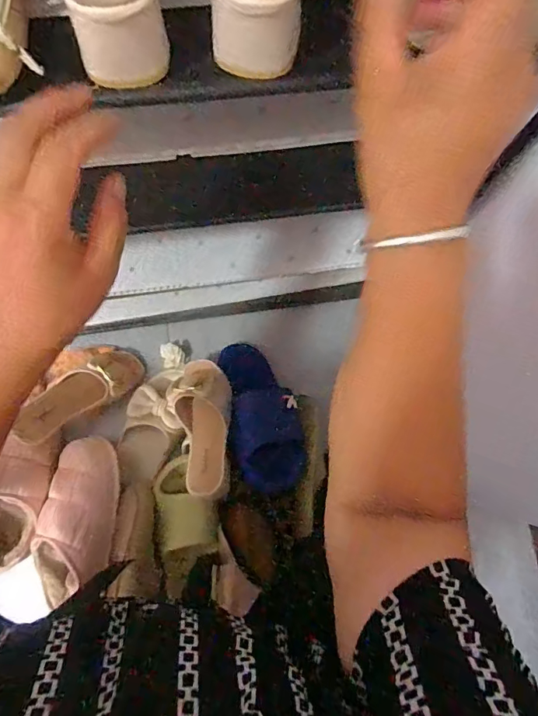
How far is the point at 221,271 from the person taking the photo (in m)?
0.62

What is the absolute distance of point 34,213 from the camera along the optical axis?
219 mm

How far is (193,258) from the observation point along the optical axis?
2.041 ft

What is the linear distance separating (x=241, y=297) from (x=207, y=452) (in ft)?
0.91

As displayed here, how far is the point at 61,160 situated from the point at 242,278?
0.41 meters

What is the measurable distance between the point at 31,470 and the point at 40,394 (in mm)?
122

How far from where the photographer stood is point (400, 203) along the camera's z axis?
0.738 ft

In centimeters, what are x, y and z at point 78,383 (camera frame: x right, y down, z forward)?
(-32.0, 4.3, 75.7)

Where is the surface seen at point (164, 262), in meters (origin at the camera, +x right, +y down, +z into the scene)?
(-0.144, -0.131, 0.621)

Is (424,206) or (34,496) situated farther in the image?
(34,496)

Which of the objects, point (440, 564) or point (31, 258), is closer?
point (31, 258)

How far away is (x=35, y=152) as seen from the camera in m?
0.22

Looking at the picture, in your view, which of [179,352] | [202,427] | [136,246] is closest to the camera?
[136,246]

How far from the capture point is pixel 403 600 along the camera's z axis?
0.819 feet

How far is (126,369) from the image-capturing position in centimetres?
77.7

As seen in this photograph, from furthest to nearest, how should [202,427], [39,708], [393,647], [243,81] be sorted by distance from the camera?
[202,427]
[243,81]
[393,647]
[39,708]

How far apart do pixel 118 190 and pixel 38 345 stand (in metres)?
0.10

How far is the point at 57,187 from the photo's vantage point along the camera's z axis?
0.22 meters

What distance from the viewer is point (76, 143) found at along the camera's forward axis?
22.3cm

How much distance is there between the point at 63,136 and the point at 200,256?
0.40 metres

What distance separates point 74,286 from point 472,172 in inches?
8.56

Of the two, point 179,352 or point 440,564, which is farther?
point 179,352

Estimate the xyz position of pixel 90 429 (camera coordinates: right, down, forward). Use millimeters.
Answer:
(-298, 119, 752)
